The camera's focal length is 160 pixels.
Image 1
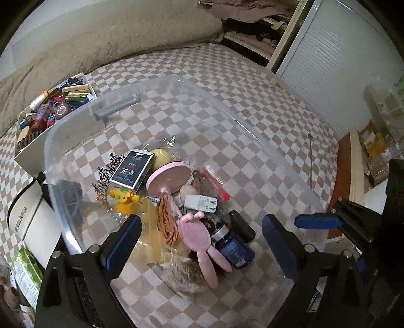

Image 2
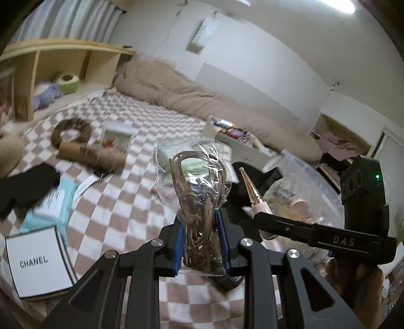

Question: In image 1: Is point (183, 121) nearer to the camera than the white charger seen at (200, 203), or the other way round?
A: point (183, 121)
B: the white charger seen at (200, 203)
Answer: B

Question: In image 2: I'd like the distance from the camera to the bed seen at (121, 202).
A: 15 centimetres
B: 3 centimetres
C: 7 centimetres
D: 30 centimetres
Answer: D

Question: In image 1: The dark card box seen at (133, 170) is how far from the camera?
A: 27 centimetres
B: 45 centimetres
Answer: A

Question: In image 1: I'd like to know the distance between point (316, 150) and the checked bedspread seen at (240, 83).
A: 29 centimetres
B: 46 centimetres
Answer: B

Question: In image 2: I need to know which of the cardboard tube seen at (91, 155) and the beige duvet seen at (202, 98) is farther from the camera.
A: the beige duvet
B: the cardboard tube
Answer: A

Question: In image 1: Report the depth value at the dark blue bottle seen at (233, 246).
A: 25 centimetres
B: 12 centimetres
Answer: A

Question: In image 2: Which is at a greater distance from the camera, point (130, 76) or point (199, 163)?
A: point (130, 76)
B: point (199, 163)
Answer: A

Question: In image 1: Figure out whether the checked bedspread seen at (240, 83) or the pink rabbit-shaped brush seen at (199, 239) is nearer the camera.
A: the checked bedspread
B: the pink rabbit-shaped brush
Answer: B

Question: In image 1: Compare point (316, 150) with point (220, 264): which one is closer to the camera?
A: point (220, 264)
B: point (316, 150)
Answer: A

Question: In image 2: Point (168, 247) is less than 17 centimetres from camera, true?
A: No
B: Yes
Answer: B

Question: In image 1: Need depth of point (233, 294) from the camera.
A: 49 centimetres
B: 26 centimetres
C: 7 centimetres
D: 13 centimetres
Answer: B

